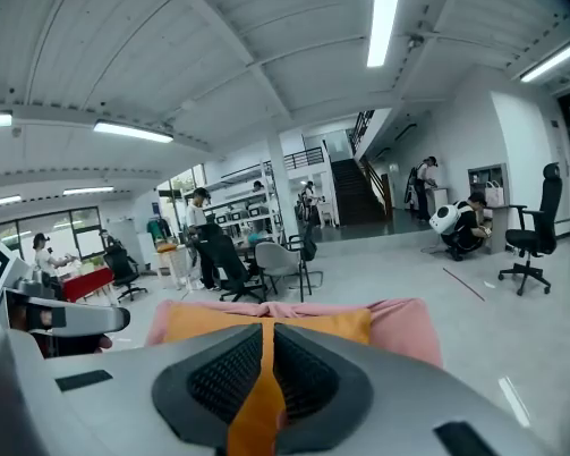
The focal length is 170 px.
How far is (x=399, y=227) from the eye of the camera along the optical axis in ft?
11.043

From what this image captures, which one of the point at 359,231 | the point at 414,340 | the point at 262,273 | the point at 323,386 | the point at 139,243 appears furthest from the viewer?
the point at 139,243

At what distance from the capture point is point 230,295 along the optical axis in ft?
7.255

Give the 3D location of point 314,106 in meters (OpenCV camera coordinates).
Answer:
(0.576, -2.239, 2.817)

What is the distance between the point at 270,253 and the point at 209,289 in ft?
5.705

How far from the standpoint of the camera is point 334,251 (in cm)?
322.6

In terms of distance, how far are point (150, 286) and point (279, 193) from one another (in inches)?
137.05

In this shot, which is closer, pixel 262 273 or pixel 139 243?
pixel 262 273

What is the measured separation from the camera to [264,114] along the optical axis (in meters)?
2.823

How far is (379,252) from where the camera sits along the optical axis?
295.0cm

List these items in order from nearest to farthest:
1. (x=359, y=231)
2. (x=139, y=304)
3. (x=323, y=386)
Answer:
(x=323, y=386)
(x=139, y=304)
(x=359, y=231)

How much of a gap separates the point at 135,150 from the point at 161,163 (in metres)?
0.996

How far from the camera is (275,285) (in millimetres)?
2384

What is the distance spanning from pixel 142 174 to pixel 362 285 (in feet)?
16.985

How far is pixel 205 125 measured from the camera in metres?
2.650

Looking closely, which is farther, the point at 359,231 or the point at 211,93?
the point at 359,231

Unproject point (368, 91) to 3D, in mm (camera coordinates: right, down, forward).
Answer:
(1514, -2402, 2476)

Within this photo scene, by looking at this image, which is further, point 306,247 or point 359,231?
point 359,231

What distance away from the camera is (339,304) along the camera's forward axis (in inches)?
67.36

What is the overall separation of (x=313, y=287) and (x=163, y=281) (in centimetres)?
296.1

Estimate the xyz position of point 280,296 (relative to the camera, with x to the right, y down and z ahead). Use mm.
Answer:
(-48, 856, 2040)

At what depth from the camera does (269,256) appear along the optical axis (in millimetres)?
1655

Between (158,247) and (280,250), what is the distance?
245.5 cm
